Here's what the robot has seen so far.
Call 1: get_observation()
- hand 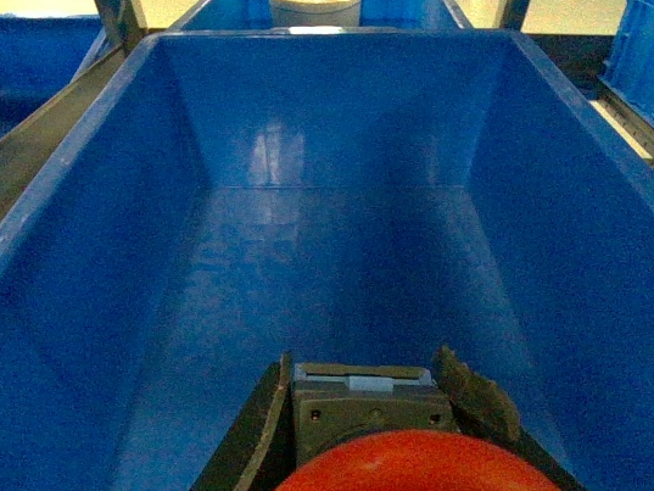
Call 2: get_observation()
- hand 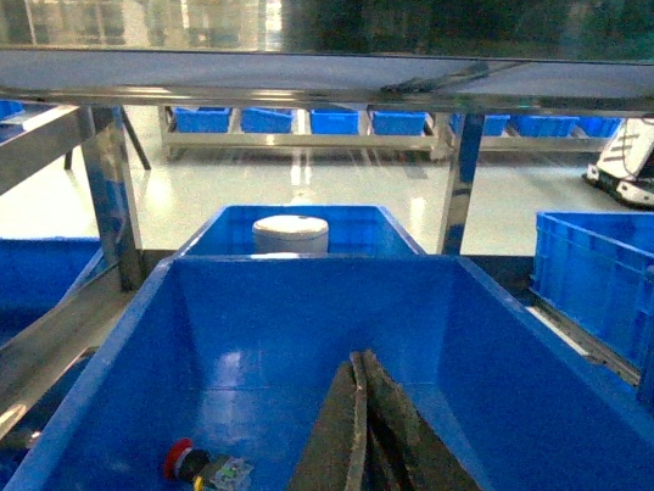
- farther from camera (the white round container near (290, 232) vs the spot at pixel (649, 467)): the white round container near (290, 232)
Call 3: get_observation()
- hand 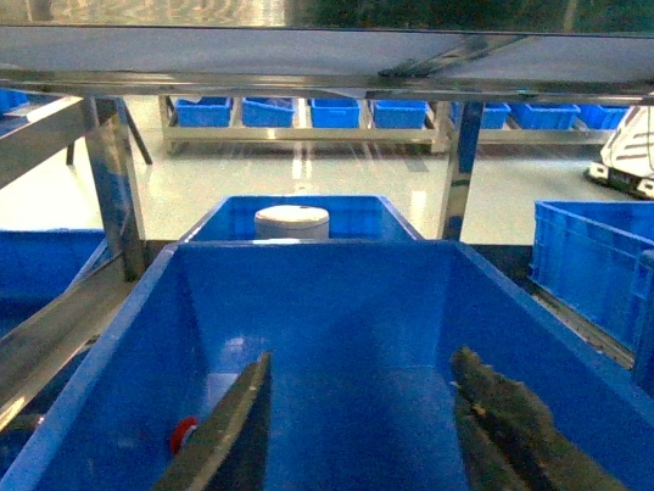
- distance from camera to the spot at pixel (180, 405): 519 mm
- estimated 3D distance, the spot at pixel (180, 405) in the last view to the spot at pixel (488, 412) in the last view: 498 mm
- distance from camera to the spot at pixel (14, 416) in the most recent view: 550 mm
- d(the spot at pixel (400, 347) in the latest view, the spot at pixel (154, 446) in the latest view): 330 mm
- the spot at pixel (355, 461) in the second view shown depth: 71 mm
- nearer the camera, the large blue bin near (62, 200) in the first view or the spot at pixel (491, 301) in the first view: the large blue bin near (62, 200) in the first view
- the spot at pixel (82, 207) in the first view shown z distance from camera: 305 mm
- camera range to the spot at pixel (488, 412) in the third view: 80 mm
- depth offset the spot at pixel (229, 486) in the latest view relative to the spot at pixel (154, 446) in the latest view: -345 mm
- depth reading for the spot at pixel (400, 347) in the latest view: 633 mm
